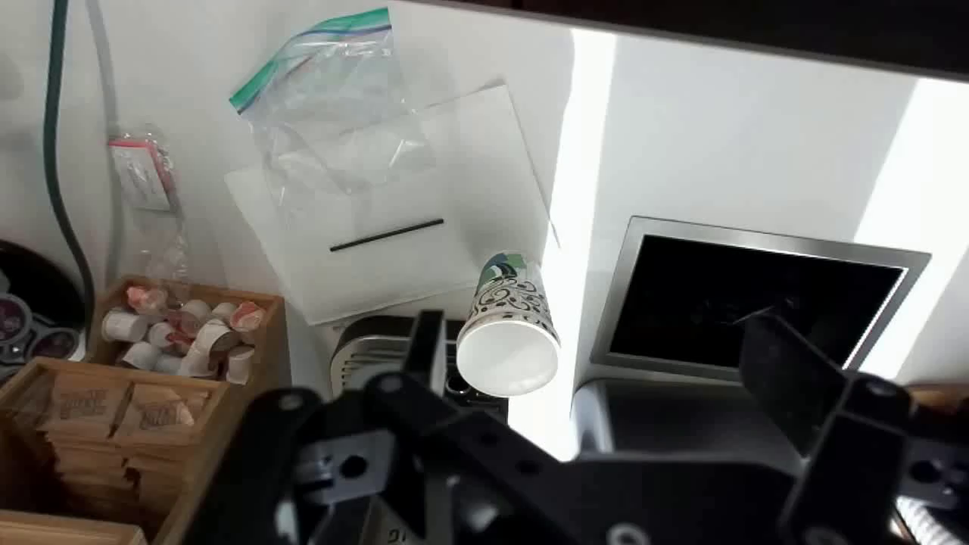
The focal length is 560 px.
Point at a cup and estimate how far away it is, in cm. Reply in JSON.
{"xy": [506, 356], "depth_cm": 44.2}
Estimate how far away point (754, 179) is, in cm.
49.2
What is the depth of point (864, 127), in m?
0.463
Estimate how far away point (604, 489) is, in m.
0.079
